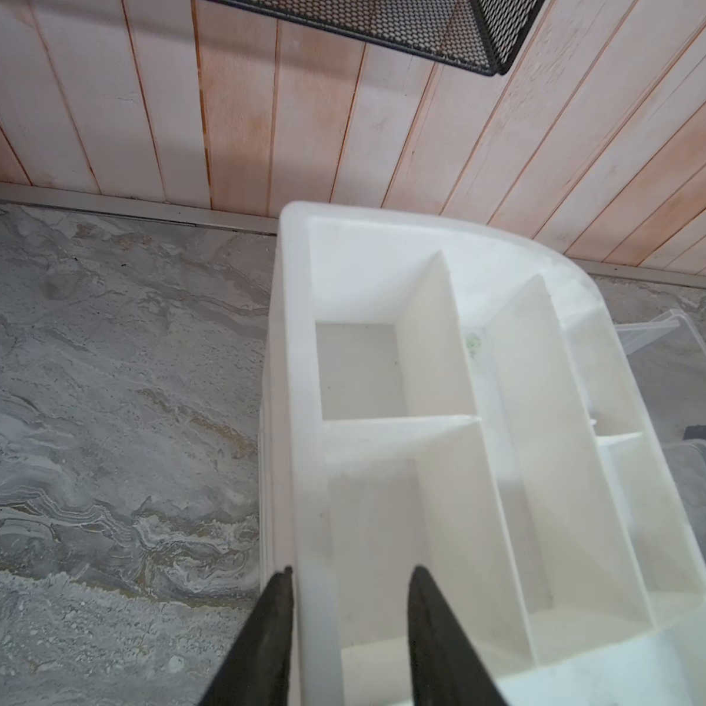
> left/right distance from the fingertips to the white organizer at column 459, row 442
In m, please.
right 0.040
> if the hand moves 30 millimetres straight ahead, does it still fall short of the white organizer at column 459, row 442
Yes.
